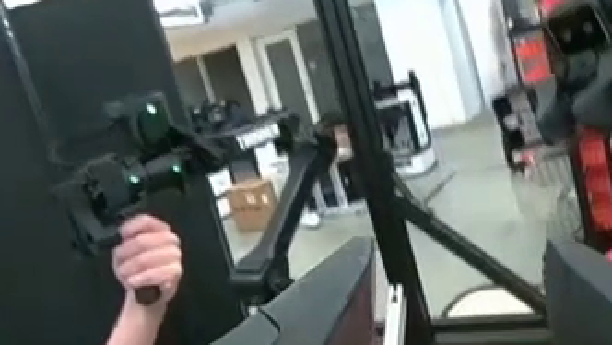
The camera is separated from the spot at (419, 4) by 18.3 feet.
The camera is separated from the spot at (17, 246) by 7.6 feet.
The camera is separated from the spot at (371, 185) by 2.6 feet.
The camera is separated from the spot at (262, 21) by 17.2 feet.
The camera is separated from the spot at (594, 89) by 1.4 feet.
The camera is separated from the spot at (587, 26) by 1.5 feet.
